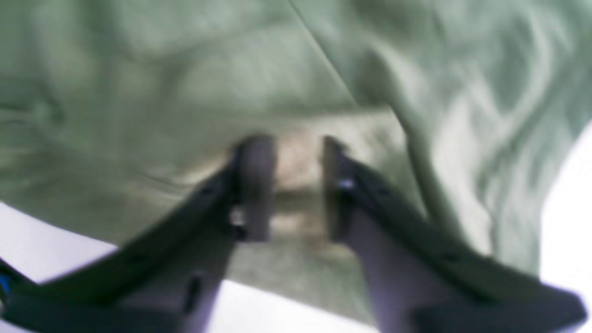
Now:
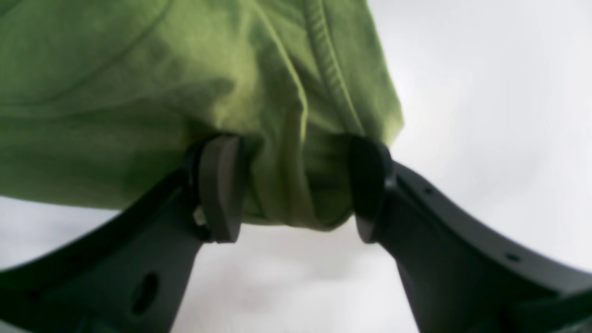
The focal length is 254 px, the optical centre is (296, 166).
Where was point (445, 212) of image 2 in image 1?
on the gripper
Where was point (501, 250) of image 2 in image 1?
on the gripper
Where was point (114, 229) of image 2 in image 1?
on the gripper
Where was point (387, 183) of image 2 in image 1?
on the gripper
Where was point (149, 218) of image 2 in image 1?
on the gripper
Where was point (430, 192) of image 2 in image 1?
on the gripper
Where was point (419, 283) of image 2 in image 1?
on the gripper
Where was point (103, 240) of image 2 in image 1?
on the gripper
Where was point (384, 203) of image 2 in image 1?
on the gripper
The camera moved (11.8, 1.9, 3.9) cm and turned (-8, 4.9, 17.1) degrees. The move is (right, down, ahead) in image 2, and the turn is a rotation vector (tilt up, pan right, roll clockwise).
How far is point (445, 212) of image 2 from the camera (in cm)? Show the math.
In image 1: it moves with the camera, so can't triangulate
Estimated depth ≈ 6.5 cm
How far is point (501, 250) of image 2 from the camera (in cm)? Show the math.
In image 1: it moves with the camera, so can't triangulate
Estimated depth ≈ 5.3 cm
